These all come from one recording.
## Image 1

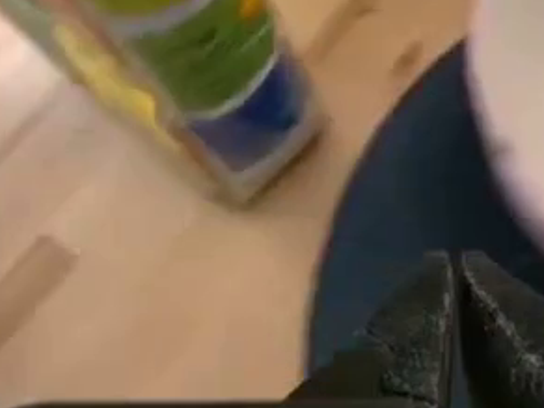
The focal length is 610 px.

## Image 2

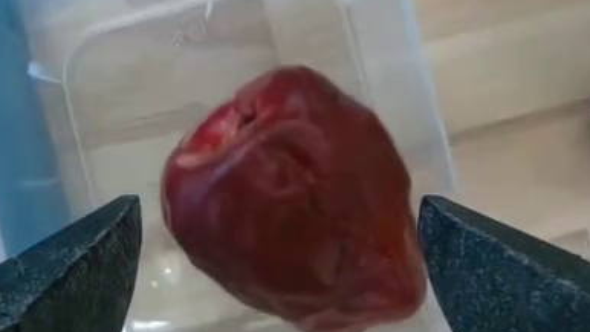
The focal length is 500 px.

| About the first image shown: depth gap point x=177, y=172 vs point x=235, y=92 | 3.8 in |
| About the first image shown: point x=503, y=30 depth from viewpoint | 7.4 in |
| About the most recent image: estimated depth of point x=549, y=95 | 8.2 in |
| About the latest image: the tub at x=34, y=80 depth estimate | 7.7 in |
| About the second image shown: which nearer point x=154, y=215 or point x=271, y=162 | point x=271, y=162 |
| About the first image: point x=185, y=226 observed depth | 11.2 in |
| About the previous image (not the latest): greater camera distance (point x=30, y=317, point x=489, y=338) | point x=30, y=317 |
